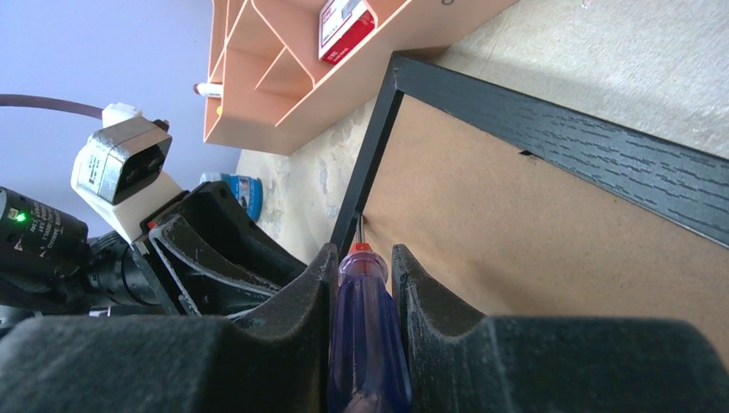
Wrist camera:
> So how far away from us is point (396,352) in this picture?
9.3 centimeters
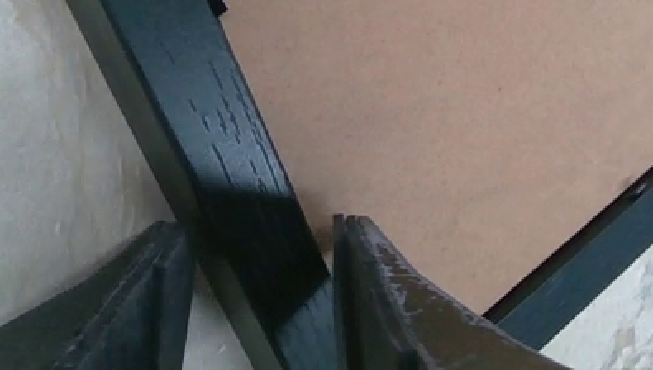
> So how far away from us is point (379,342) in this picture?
9.9 centimeters
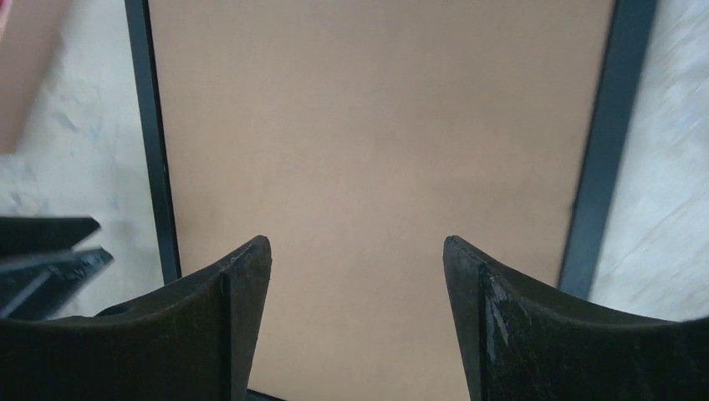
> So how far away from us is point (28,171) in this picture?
39.6 centimeters
